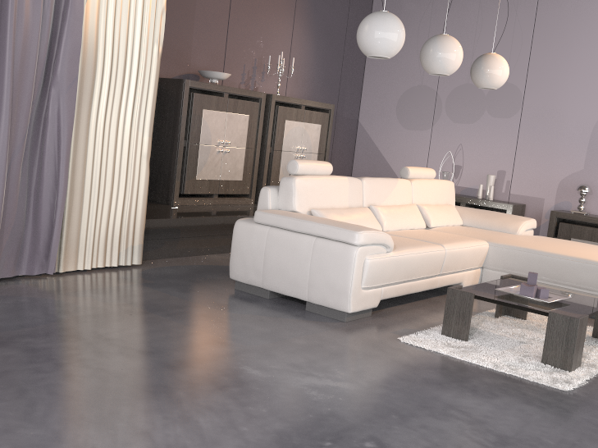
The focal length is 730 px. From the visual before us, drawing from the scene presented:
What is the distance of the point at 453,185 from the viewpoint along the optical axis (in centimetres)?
646

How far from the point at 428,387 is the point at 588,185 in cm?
491

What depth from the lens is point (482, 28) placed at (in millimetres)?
7982

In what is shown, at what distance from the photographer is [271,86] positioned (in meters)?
7.55

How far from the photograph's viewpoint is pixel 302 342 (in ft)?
11.9

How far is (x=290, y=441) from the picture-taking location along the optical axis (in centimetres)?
246

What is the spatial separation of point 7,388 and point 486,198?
6.11 meters

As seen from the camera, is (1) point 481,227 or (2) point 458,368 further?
(1) point 481,227

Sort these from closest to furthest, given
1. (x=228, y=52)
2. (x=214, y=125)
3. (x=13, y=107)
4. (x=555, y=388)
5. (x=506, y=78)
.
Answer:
(x=555, y=388)
(x=13, y=107)
(x=506, y=78)
(x=214, y=125)
(x=228, y=52)

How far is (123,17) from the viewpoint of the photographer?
4.52 metres

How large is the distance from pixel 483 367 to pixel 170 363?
5.06ft

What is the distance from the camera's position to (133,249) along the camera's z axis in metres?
4.92

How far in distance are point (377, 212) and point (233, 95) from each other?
7.24 ft

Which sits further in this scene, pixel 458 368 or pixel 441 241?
pixel 441 241

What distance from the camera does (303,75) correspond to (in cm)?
796

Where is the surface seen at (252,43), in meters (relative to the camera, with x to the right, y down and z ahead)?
(-0.47, -1.80, 7.21)

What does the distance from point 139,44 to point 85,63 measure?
43 centimetres

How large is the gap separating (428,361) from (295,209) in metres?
1.44

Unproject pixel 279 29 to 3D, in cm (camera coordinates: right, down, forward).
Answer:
(-21, -202, 750)

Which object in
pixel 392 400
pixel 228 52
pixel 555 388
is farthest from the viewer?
pixel 228 52

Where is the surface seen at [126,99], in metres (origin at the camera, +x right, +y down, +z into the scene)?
(-1.12, -0.80, 4.64)

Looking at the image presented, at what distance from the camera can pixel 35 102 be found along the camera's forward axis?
13.2 feet
